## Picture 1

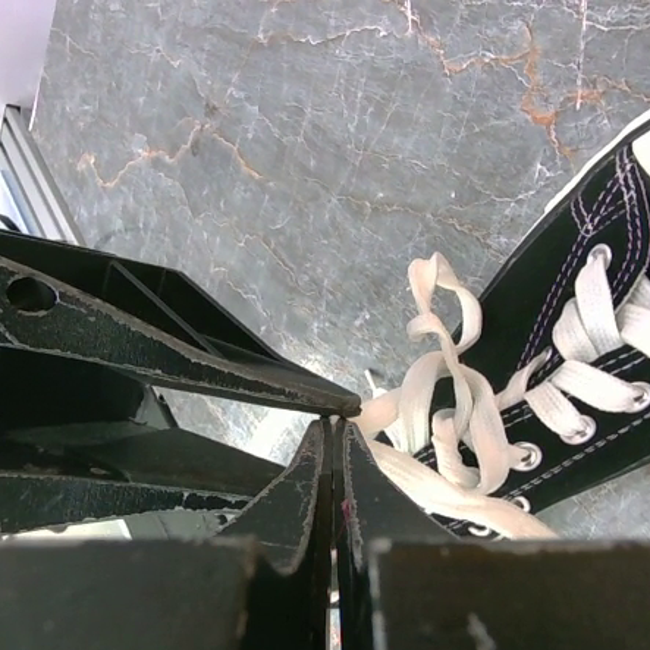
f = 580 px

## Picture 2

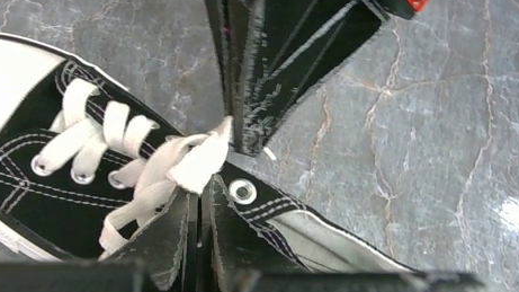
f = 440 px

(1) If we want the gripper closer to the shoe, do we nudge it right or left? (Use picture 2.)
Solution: Left.
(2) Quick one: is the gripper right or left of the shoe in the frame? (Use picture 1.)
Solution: Left.
